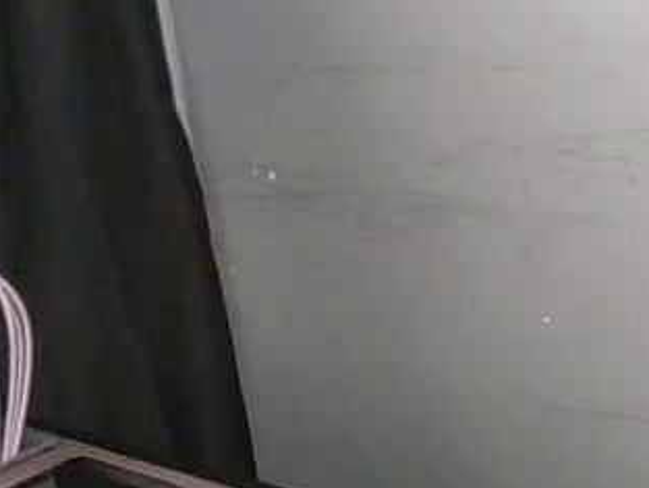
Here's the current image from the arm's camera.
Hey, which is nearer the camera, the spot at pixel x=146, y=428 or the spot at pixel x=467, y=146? spot at pixel x=467, y=146
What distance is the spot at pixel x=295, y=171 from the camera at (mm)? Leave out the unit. 899
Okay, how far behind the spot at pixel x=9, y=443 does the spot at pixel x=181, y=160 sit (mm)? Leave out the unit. 649
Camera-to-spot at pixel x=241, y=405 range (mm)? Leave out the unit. 1035
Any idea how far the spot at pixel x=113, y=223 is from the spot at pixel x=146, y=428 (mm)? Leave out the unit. 261
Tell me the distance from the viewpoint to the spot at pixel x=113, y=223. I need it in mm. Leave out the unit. 950
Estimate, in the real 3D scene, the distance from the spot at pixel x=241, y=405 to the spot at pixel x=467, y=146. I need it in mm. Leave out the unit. 468
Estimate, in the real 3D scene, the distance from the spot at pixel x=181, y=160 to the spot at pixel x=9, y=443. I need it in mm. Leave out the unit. 672
